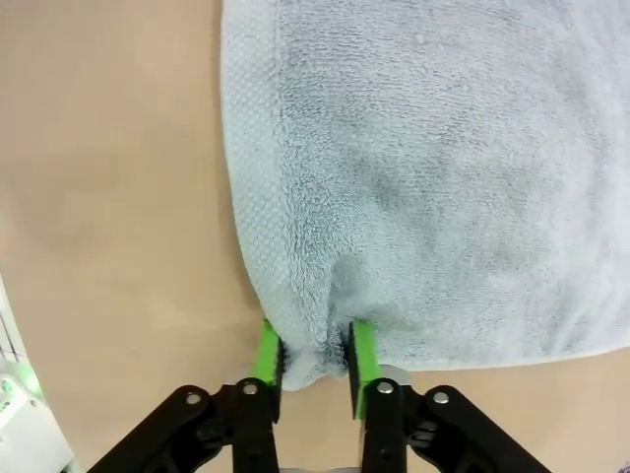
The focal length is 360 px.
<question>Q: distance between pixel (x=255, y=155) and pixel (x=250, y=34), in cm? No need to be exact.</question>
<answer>About 4 cm, straight-line.</answer>
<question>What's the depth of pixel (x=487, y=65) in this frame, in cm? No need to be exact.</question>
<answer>Depth: 12 cm.</answer>
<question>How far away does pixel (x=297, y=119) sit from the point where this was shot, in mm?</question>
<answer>121 mm.</answer>
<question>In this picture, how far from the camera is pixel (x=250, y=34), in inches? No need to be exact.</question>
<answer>Roughly 4 in.</answer>
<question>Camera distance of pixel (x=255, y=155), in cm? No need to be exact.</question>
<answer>That's 12 cm.</answer>
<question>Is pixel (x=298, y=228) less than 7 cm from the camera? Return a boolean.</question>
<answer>false</answer>
